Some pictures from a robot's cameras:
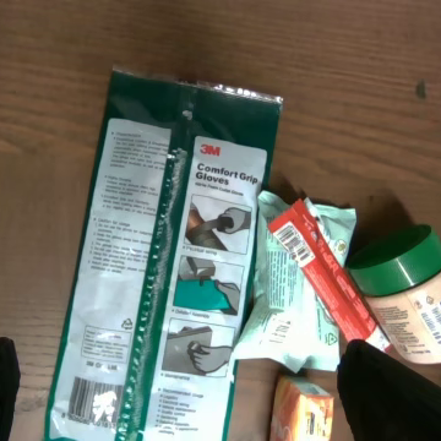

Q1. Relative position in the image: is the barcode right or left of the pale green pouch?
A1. Left.

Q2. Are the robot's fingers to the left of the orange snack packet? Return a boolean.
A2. True

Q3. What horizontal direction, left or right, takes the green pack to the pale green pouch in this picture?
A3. Right.

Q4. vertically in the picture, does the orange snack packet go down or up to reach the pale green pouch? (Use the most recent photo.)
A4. Up.

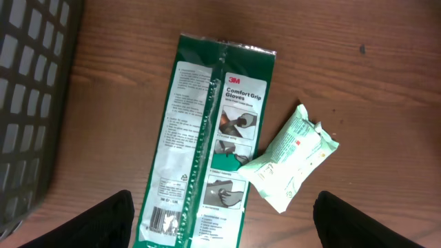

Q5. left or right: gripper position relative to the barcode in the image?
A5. Right.

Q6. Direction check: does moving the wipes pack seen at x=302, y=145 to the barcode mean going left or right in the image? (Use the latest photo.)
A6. Left.

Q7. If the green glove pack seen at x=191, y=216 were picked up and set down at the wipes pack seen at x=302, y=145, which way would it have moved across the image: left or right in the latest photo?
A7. Right.

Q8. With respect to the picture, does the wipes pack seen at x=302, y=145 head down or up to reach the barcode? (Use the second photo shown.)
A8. Down.

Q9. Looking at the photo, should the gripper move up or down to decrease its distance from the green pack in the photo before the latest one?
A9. Down.

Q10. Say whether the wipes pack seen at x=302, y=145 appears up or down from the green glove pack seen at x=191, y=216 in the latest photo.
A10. Up.

